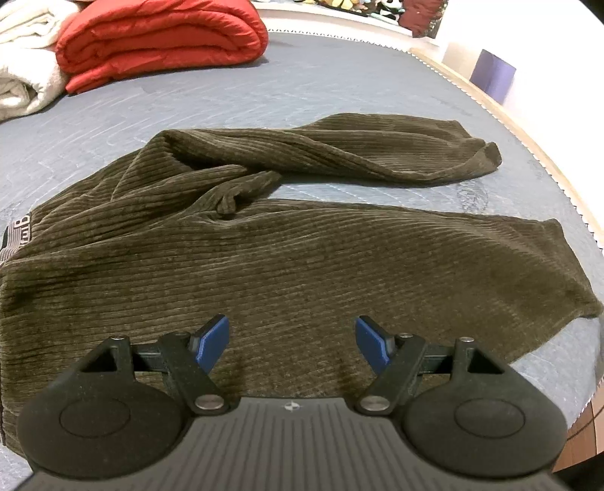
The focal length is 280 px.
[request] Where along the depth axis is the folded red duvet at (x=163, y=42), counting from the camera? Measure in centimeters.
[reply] 52.8cm
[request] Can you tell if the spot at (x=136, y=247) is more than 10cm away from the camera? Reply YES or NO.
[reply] YES
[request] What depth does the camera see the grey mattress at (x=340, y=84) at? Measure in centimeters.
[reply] 66.0cm
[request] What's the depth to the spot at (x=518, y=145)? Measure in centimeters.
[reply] 68.9cm
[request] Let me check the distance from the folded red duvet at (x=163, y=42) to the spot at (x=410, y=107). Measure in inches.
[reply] 27.2in
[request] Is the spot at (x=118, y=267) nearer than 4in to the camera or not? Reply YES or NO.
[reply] NO
